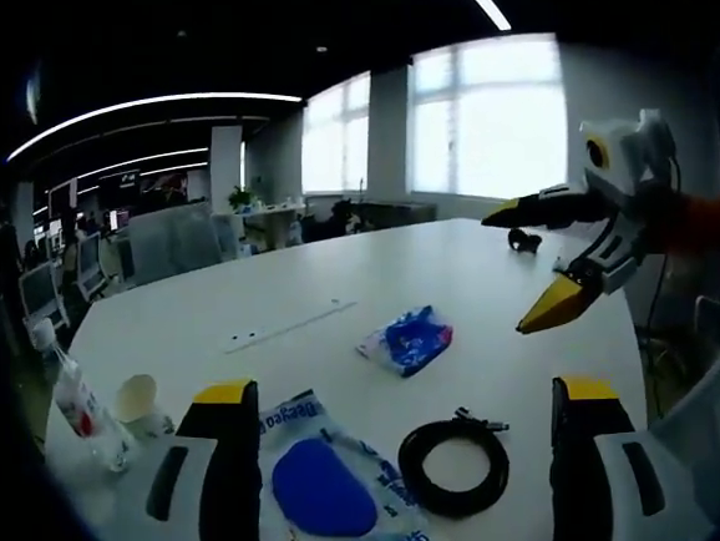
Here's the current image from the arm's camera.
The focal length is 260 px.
**Considering only the blue disc and the crumpled blue wrapper, is the crumpled blue wrapper in the background or the foreground?**
the background

**Counting pixel rows from the top of the image, which of the blue disc or the crumpled blue wrapper has the lower row index?**
the crumpled blue wrapper

**With y growing downward, would a filter keeping objects whose y is smaller than the y of the crumpled blue wrapper keep the blue disc?**
no

